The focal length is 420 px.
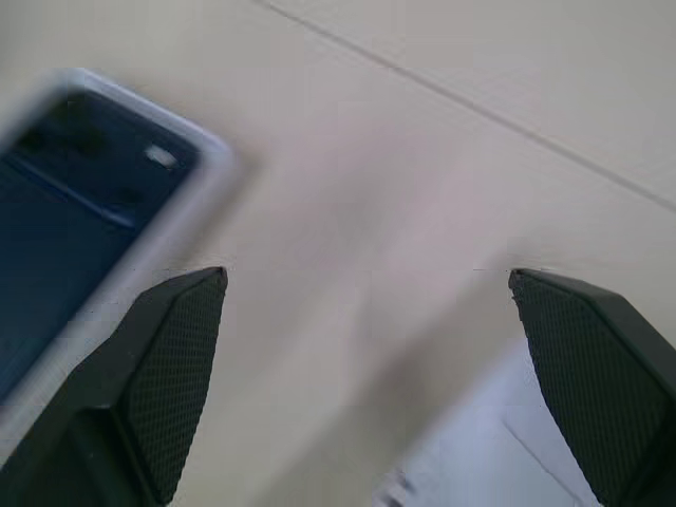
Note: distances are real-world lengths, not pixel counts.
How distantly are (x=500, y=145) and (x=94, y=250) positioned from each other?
6.85 inches

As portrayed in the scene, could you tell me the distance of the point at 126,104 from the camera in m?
0.19

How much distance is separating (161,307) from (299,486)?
0.316 feet

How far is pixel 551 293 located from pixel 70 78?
0.23 m

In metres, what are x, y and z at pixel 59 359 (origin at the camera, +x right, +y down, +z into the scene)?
(-0.099, 0.039, 0.149)

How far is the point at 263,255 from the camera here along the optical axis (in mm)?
167

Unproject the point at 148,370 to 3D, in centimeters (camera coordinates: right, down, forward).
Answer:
(-2.7, 1.7, 6.1)

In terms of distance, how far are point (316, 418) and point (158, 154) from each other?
0.414 feet

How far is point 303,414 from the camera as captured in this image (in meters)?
0.14

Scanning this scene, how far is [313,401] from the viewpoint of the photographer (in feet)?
0.48

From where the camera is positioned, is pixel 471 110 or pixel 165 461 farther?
pixel 471 110

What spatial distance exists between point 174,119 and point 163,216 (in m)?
0.05

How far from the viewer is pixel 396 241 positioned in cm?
16.7

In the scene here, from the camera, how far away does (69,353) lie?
0.492ft

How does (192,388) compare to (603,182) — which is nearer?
(192,388)

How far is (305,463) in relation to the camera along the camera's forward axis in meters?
0.14

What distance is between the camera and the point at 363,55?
0.21 m

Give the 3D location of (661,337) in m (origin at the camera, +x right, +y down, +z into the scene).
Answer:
(0.052, 0.013, 0.065)

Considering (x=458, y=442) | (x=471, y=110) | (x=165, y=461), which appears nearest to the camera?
(x=165, y=461)

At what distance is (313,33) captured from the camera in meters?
0.21

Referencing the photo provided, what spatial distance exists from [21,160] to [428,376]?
0.19m

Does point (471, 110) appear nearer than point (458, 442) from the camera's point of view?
No

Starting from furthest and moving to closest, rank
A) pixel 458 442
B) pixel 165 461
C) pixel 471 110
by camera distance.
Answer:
pixel 471 110 > pixel 458 442 > pixel 165 461
